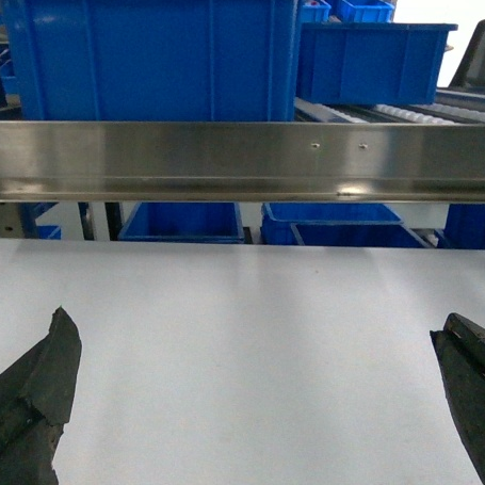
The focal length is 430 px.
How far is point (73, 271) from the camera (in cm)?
56.0
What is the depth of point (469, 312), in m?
0.498
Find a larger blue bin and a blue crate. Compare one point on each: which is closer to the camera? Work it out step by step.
Larger blue bin: pixel (474, 226), depth: about 96.7 cm
Blue crate: pixel (110, 47), depth: about 47.7 cm
Depths: 47.7 < 96.7
Closer to the camera: blue crate
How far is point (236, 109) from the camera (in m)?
0.504
